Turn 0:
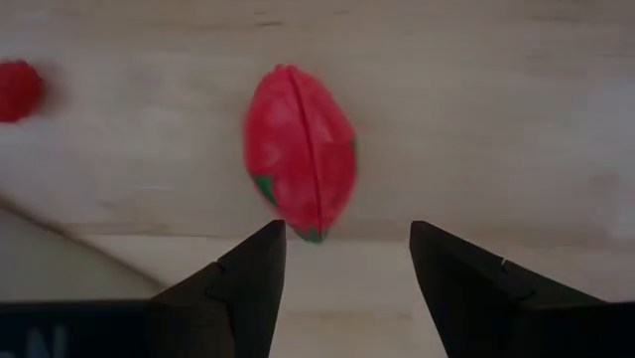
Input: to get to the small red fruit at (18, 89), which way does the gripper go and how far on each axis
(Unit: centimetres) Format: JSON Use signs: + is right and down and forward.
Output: {"right_cm": -14, "down_cm": -5, "forward_cm": 5}
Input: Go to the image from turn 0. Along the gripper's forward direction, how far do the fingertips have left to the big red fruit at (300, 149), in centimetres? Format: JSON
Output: {"answer_cm": 2}
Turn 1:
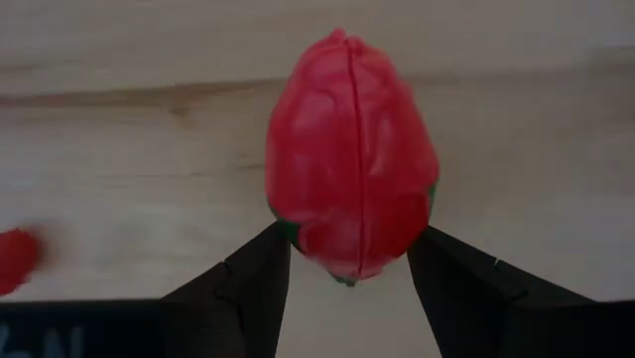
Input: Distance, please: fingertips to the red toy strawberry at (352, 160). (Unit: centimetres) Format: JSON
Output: {"answer_cm": 4}
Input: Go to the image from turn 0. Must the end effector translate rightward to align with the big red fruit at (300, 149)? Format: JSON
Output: {"answer": false}
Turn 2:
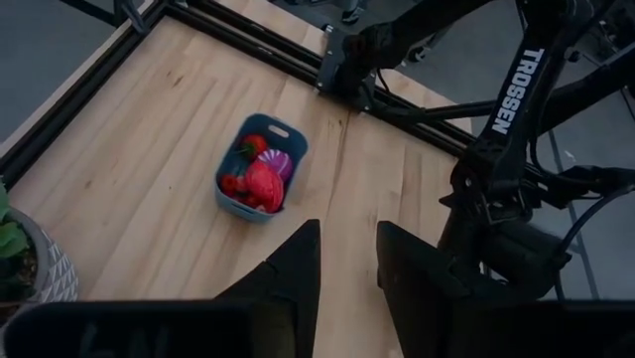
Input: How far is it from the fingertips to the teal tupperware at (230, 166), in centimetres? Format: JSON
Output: {"answer_cm": 39}
